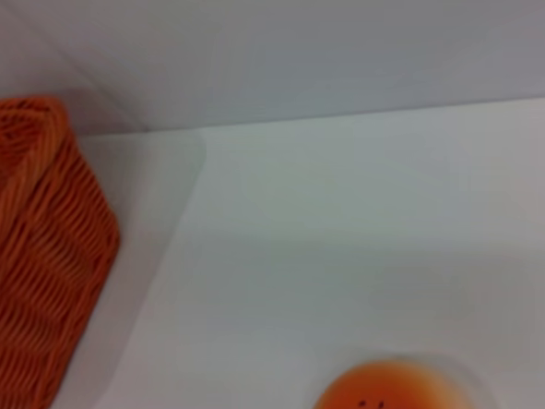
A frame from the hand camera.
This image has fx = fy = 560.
In the depth comparison of the spot at pixel (201, 146) and the spot at pixel (205, 46), the closer one is the spot at pixel (205, 46).
The spot at pixel (519, 218) is at a depth of 0.30m.
The distance separating the spot at pixel (519, 218) and the spot at pixel (155, 164) is roughly 0.26m.
